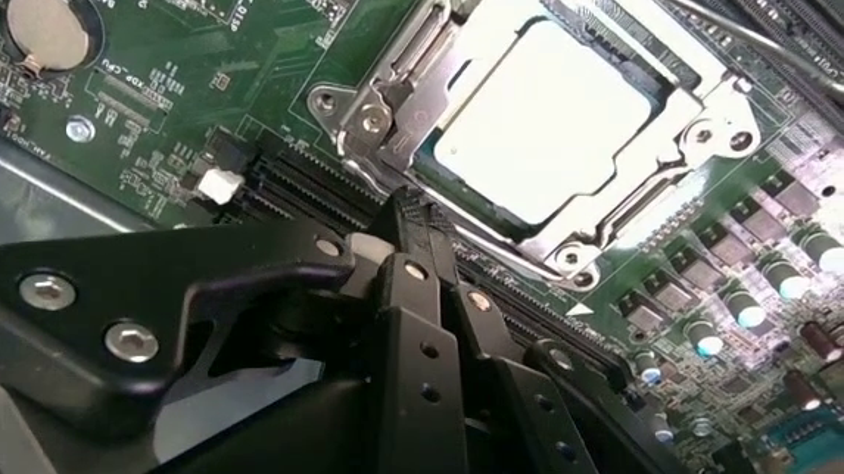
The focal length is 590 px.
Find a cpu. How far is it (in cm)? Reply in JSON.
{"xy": [544, 119], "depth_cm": 14.4}
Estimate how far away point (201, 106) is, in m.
0.156
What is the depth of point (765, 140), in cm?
15.1
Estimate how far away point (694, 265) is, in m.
0.166
